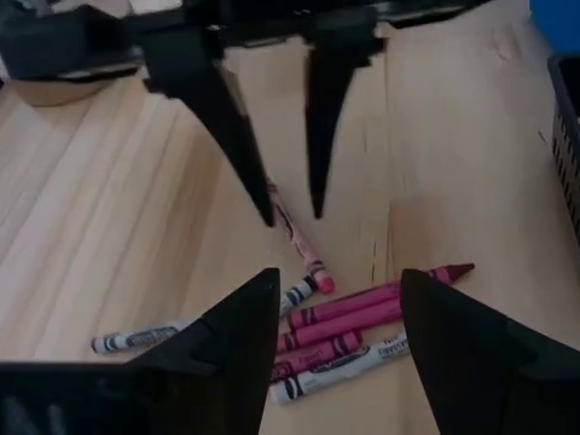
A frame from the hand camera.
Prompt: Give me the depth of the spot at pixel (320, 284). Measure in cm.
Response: 19.4 centimetres

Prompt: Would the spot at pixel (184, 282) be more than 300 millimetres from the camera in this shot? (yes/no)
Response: No

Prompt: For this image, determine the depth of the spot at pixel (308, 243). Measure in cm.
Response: 21.4 centimetres

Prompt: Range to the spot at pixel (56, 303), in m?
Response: 0.237 metres

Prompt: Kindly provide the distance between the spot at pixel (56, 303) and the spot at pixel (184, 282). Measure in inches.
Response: 3.2 inches

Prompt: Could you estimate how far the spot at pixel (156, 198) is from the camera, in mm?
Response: 266 millimetres

